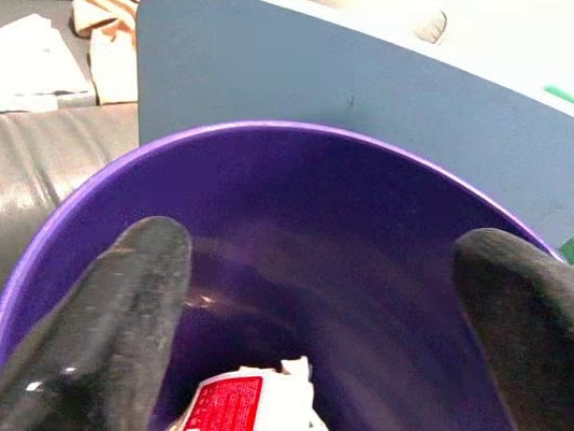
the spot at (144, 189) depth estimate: 21.3 centimeters
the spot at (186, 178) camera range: 23.2 centimeters
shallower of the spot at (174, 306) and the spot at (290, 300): the spot at (174, 306)
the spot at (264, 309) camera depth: 34.8 centimeters
